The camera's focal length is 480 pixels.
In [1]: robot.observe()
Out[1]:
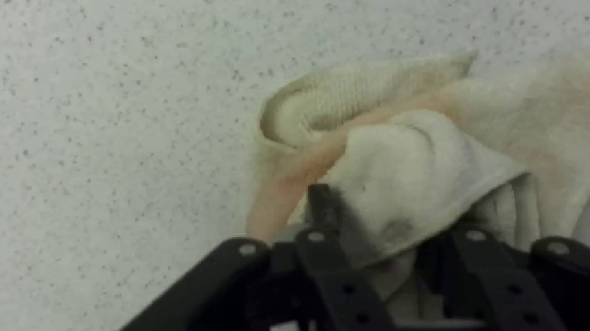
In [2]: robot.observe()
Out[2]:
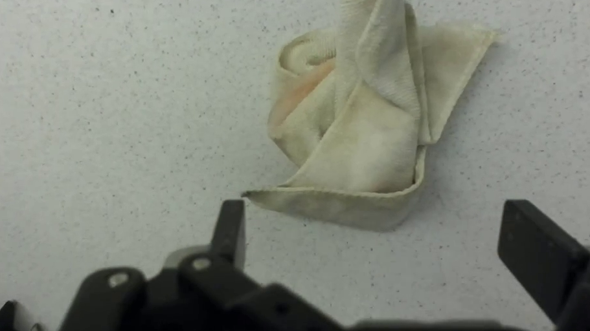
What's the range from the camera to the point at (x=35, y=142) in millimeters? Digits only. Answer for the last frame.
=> 397
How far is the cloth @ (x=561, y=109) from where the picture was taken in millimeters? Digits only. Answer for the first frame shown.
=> 170
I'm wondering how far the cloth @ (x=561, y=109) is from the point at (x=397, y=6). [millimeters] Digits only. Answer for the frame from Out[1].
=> 68
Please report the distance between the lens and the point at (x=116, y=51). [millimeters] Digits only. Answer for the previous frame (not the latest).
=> 192
